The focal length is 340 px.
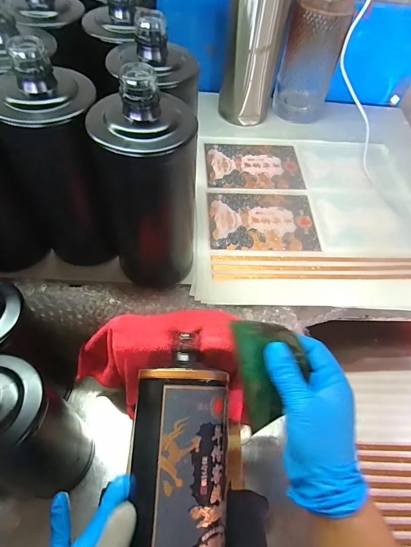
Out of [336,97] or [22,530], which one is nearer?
[22,530]

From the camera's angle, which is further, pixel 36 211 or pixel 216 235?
pixel 216 235

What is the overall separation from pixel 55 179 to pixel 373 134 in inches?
19.95

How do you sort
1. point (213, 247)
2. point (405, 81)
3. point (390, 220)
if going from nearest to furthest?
1. point (213, 247)
2. point (390, 220)
3. point (405, 81)

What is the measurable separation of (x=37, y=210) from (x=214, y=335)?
210mm

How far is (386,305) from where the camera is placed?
37.8 cm

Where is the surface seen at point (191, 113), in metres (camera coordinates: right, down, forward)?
(-0.010, -0.120, 0.262)

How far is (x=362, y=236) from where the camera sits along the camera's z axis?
1.413ft

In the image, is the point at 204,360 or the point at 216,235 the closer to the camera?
the point at 204,360

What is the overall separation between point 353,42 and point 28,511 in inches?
30.09

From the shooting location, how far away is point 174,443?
0.25 m

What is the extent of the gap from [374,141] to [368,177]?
0.311ft

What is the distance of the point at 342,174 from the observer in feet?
1.64

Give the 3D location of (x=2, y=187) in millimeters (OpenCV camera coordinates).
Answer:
(-183, -77, 320)

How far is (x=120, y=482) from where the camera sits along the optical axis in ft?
0.86

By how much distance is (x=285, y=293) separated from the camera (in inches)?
14.62

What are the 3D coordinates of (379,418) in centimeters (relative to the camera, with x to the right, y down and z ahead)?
(21.6, 18.0, 41.0)

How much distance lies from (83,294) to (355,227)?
34.0 cm

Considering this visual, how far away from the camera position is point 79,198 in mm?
325

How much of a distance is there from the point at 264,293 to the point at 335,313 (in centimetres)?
8.4

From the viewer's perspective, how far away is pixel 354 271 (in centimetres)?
39.8

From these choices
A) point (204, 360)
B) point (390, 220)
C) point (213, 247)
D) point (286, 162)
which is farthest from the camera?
point (286, 162)

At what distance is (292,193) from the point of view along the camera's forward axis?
1.530 feet
